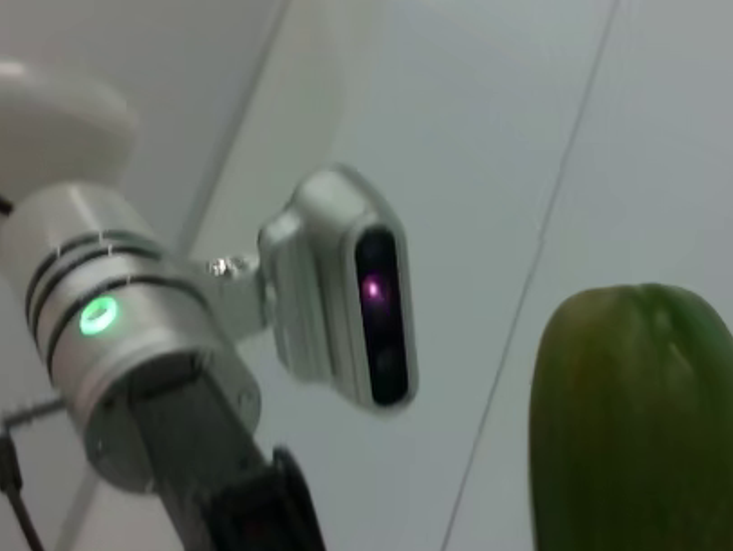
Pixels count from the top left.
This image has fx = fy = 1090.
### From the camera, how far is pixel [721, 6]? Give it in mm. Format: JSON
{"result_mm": 709}

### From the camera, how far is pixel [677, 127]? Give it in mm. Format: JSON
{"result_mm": 698}

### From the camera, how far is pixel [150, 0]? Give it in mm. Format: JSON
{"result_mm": 1603}

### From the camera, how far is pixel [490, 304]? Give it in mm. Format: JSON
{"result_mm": 806}

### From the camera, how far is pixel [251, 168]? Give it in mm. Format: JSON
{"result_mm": 1360}

